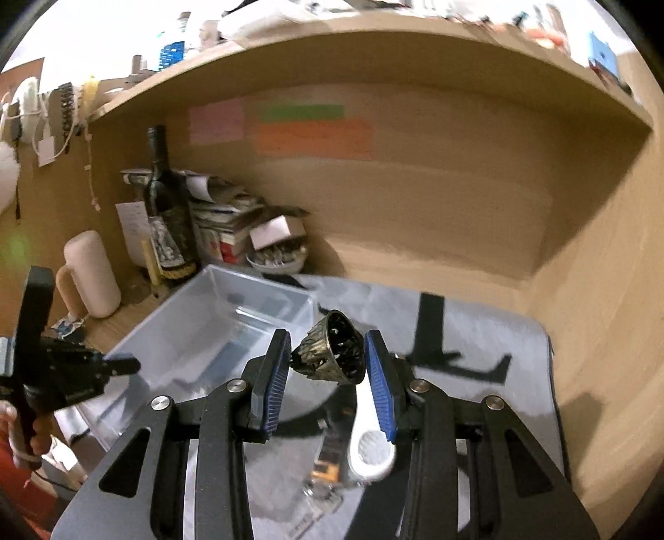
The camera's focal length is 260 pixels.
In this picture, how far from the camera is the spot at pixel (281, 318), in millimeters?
323 millimeters.
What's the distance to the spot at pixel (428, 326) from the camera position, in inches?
13.2 inches.
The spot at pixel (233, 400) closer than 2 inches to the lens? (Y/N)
N.
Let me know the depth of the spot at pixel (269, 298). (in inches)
12.2 inches.
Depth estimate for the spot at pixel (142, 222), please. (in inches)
15.5 inches.
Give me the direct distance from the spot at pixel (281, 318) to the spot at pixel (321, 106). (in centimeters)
32.8 centimeters.
